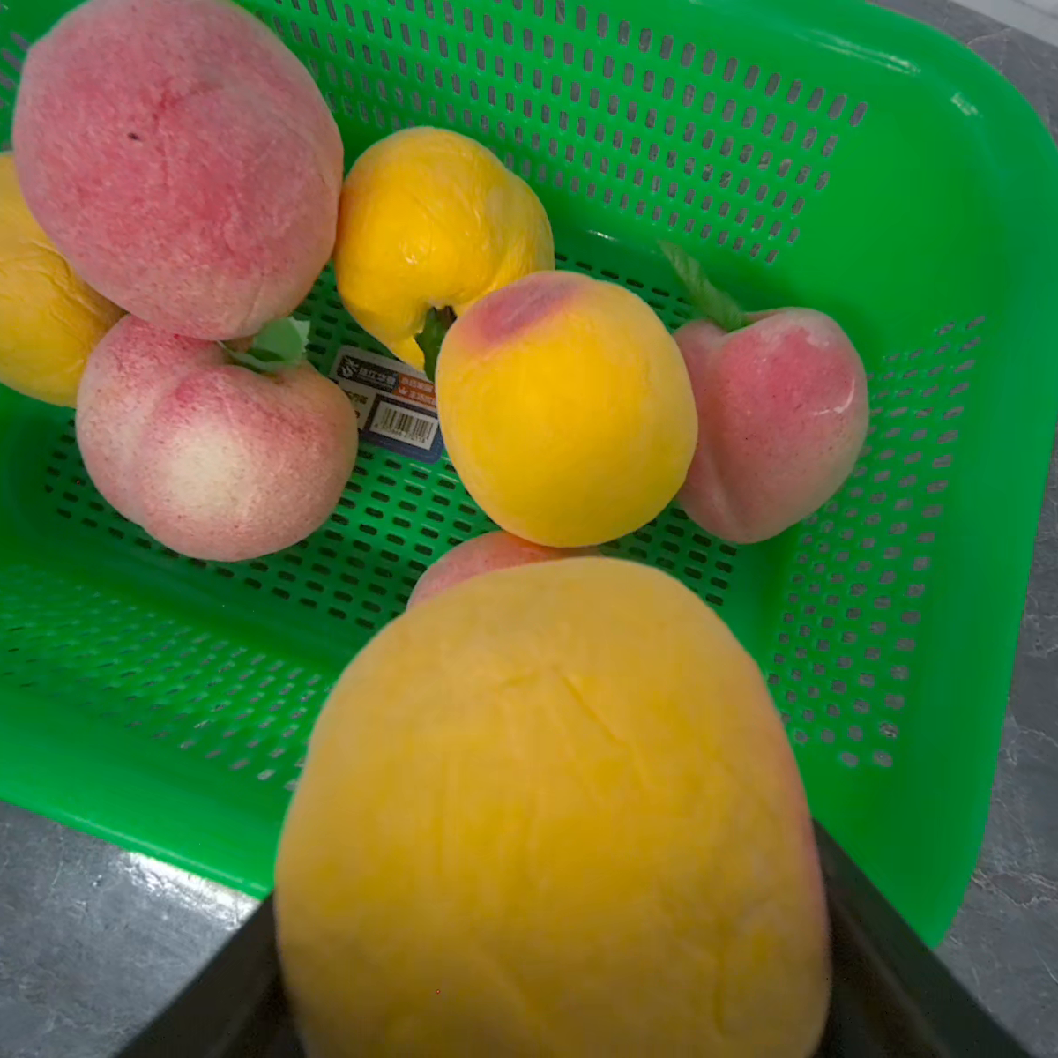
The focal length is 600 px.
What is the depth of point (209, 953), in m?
0.22
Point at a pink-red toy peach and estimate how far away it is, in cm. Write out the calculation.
Position in the image: (216, 446)
Edges: (182, 552), (233, 362)
Apparent size = sqrt((233 - 182)^2 + (552 - 362)^2) = 197 px
Physical size ≈ 5.7 cm
Depth = focal length * physical size / apparent size = 600 * 5.7 / 197 = 17.4 cm
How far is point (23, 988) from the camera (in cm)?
21.8
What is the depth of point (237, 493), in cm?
17.7
